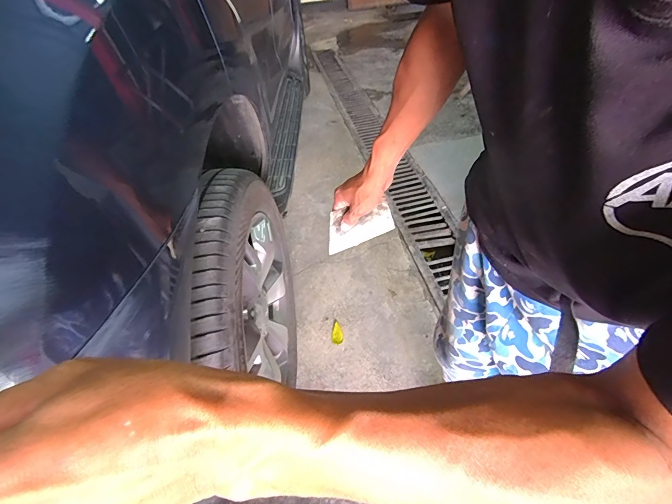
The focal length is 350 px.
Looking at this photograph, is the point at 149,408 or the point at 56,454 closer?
the point at 56,454

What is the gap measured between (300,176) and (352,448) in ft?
6.885

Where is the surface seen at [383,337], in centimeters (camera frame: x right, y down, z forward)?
(17.4, 31.2, 128.5)

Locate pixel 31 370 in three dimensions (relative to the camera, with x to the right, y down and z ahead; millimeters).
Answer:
(-209, 81, 241)

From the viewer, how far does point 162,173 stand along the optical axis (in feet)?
3.562

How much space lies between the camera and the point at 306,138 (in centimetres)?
260.2

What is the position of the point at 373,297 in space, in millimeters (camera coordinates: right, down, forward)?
(152, 183, 1428)

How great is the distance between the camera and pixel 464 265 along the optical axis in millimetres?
597

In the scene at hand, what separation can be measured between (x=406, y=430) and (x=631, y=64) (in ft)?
0.663

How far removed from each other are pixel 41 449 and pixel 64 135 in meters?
1.082

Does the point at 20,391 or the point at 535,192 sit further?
the point at 535,192

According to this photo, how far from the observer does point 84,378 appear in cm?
15.6

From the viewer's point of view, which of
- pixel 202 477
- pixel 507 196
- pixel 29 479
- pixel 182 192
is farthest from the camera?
pixel 182 192

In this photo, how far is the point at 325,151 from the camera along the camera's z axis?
8.109 feet

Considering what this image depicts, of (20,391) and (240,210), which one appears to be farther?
(240,210)

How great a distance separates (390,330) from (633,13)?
4.021 feet

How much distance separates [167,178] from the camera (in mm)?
1098

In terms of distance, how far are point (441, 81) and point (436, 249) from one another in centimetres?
128.0

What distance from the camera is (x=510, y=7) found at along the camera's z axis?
0.222 metres

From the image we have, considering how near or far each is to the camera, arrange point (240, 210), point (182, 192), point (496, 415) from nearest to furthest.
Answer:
1. point (496, 415)
2. point (240, 210)
3. point (182, 192)

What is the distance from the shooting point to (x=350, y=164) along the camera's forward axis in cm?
224.9

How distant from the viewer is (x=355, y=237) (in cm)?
70.1

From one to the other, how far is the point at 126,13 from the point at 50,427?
0.958 meters
